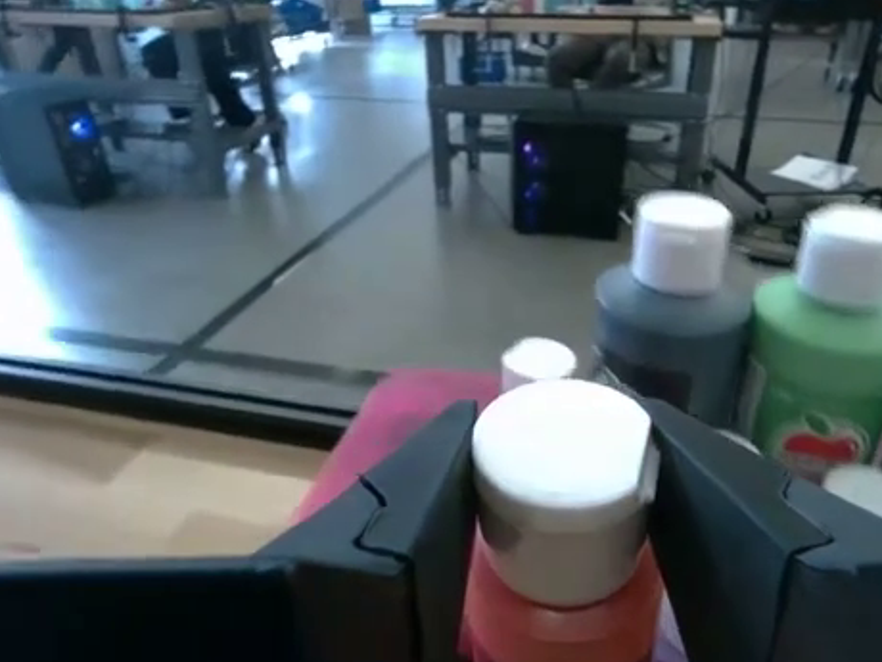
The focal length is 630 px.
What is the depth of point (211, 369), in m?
1.88
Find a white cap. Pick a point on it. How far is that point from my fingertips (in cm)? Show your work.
Where the fingertips would meet: at (571, 429), depth ≈ 10.9 cm
White cap: at (856, 242), depth ≈ 17.4 cm
Ahead = object depth - fingertip depth = 17.4 - 10.9 = 6.5 cm
Right of the fingertips ≈ 8.7 cm
Down from the fingertips ≈ -4.1 cm
Straight-line distance = √(ahead² + right² + down²) = √(6.5² + 8.7² + (-4.1)²) = 11.6 cm
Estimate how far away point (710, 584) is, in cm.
7.6
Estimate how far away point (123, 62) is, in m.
3.10
